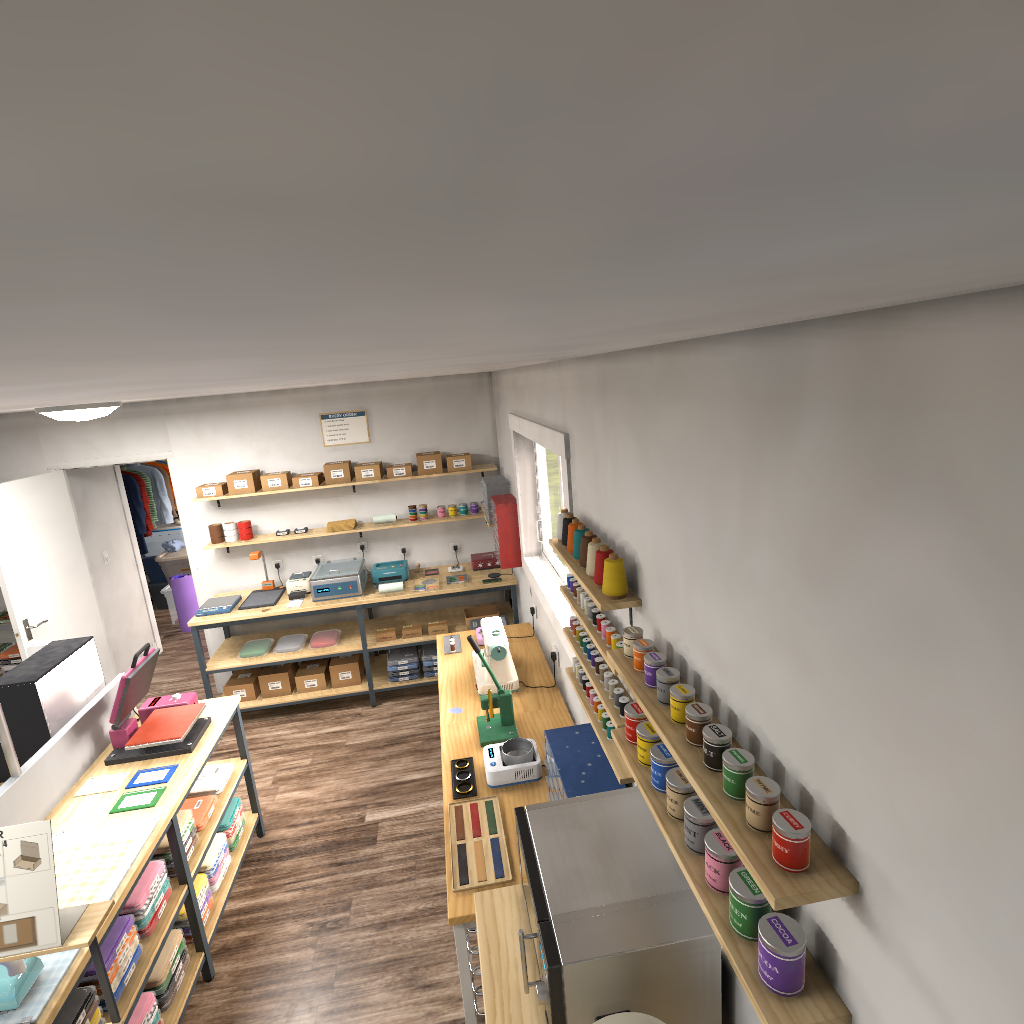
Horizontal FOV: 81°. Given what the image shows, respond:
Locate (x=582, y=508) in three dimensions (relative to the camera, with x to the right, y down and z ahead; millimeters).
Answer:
(265, -13, 2240)

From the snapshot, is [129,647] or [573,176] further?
[129,647]

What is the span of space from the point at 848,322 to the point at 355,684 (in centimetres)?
449.5

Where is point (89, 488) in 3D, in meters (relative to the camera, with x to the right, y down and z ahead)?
(-3.598, -0.200, 5.070)

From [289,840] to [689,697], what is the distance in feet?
9.795

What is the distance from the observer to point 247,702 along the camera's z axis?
4.507 meters

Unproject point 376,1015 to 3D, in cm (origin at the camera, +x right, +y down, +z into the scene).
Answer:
(-53.3, 197.9, 234.0)

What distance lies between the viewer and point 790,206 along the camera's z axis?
16.6 cm

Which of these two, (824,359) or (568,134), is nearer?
(568,134)

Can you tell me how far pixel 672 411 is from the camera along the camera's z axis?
1.309 metres

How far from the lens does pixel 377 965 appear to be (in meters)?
2.542

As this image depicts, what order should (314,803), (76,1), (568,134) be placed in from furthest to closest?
(314,803)
(568,134)
(76,1)

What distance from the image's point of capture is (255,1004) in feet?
7.951

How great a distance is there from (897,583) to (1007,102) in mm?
728

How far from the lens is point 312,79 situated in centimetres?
7.6

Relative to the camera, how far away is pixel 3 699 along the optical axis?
252.4 centimetres

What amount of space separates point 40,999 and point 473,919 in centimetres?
118.3

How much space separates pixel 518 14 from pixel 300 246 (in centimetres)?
11.4

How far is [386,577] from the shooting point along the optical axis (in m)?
4.679

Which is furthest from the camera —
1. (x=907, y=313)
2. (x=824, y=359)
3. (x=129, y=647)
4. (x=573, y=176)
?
(x=129, y=647)

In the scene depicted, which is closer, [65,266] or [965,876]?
[65,266]

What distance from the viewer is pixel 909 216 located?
7.60 inches

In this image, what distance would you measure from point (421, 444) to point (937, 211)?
4.739 m
